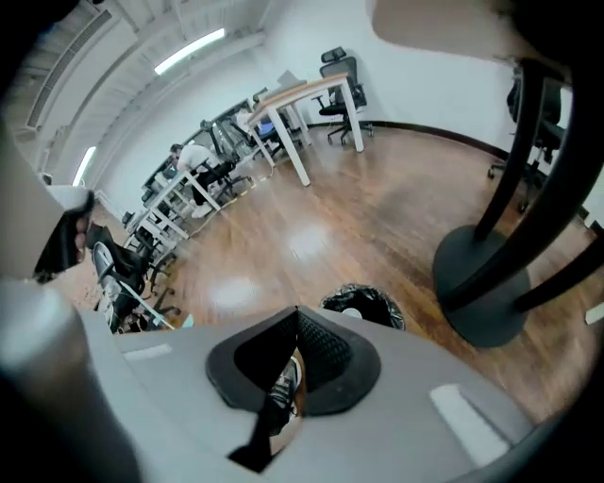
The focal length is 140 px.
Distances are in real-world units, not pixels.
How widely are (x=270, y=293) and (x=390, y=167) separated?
3.869ft

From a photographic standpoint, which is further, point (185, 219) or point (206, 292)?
point (185, 219)

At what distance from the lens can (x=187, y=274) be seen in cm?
120.2

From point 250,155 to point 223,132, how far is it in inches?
34.34

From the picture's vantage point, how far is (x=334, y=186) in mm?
1023

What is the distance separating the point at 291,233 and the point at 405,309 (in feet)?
2.378

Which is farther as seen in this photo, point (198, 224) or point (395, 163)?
point (198, 224)

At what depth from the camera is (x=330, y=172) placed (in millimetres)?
1163

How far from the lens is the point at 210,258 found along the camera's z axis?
1166 mm

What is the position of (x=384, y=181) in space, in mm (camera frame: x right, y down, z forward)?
(559, -382, 831)

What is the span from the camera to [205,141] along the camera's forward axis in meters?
2.462

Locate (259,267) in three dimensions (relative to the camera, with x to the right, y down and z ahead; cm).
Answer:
(-25.9, 17.8, 85.6)

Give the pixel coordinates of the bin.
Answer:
[364,302]

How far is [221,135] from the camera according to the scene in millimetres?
2660

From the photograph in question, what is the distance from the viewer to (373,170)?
37.33 inches

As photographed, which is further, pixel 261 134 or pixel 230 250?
pixel 261 134

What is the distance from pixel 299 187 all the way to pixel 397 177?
78.2 cm

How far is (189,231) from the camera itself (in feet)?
6.301
